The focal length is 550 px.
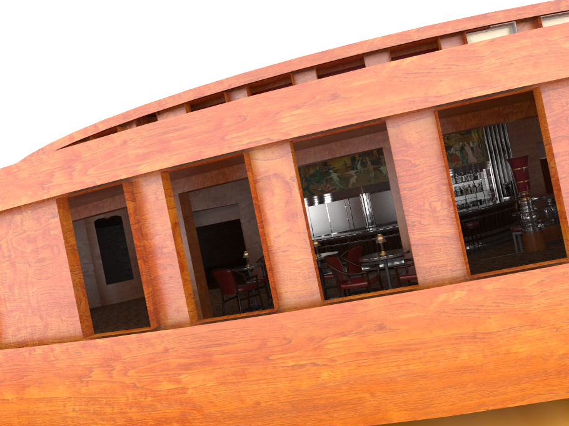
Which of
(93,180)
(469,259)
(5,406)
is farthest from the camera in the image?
(469,259)

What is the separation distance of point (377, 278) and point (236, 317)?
2448mm

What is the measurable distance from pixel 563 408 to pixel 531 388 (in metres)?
1.13

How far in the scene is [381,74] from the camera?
15.0ft

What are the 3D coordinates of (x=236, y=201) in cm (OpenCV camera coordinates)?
(-143, -34, 1640)

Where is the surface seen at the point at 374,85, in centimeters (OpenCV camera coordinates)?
(74, -105, 458)

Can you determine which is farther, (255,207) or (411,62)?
(255,207)

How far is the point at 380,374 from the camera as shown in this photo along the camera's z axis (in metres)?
4.66

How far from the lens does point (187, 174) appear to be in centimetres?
769

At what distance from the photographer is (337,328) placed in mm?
4722

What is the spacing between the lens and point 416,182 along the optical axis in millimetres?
4766

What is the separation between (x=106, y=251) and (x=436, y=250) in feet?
73.5

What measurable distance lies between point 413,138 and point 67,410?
437cm

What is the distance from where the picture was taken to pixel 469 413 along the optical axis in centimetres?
558

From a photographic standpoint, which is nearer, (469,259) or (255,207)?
(255,207)

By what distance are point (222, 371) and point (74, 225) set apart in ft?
36.9

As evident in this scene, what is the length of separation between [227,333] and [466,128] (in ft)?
13.6

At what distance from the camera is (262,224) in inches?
199

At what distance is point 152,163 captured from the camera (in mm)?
5097

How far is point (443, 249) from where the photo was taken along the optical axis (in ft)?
15.6

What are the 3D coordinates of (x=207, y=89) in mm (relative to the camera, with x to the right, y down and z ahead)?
(-1095, -1774, 7925)

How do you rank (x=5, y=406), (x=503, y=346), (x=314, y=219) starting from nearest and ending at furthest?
1. (x=503, y=346)
2. (x=5, y=406)
3. (x=314, y=219)
